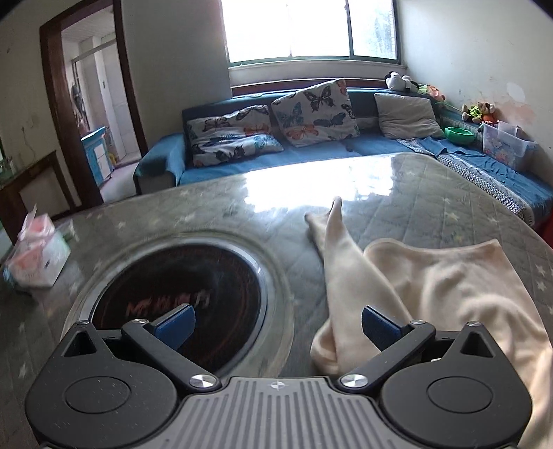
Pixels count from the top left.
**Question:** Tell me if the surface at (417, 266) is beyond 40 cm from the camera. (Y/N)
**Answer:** N.

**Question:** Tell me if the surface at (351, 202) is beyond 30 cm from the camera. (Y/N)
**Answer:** Y.

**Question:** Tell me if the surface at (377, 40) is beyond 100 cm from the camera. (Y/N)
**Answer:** Y.

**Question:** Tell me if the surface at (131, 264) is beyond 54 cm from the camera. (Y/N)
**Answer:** N.

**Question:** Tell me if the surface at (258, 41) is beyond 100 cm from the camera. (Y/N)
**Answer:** Y.

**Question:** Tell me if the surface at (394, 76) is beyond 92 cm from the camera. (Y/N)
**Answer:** Y.

